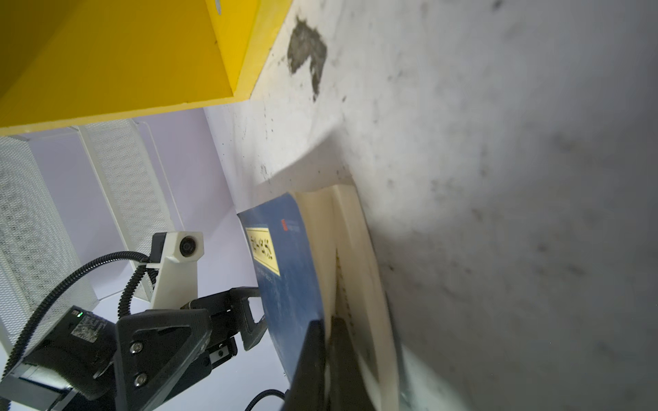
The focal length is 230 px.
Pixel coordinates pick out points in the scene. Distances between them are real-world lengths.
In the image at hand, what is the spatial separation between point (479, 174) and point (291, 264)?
0.094 m

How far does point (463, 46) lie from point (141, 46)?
0.172 meters

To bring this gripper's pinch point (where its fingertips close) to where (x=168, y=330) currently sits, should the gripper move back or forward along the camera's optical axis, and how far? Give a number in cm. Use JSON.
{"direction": "forward", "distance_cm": 8.2}

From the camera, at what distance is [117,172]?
1.271 ft

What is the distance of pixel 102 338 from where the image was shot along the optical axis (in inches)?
8.74

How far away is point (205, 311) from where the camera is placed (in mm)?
170

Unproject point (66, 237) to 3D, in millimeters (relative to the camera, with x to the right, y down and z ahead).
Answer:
(-501, 71, 448)

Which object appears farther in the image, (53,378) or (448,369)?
(53,378)

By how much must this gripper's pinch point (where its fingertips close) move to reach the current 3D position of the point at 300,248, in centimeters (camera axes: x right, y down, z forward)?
(-0.9, -3.1, 0.4)

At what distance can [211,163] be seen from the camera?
1.892 feet

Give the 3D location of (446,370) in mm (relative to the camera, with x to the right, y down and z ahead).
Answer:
(37, 50, 72)

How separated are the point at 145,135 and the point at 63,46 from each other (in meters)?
0.470

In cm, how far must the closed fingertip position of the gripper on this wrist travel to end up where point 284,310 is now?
6.3

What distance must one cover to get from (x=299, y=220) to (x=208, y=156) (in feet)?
1.858

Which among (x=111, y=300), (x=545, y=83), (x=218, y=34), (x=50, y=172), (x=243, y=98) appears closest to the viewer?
(x=545, y=83)

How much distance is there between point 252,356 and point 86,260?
44.9cm

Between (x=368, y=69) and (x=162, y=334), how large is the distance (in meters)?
0.219

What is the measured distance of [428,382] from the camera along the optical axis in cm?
8.1

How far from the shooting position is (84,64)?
12.4cm

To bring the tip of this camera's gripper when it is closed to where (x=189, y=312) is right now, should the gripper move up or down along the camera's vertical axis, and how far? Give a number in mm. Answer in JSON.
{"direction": "down", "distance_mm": 28}

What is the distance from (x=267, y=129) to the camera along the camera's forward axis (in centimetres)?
15.8

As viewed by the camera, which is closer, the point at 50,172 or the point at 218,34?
the point at 218,34

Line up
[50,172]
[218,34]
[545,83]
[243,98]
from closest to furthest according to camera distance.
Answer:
[545,83] < [218,34] < [243,98] < [50,172]

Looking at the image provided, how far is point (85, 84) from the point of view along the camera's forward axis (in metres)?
0.125

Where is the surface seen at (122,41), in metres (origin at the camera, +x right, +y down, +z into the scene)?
(-0.116, -0.084, 0.131)

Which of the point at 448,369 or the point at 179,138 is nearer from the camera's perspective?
the point at 448,369

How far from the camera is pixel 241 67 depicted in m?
0.125
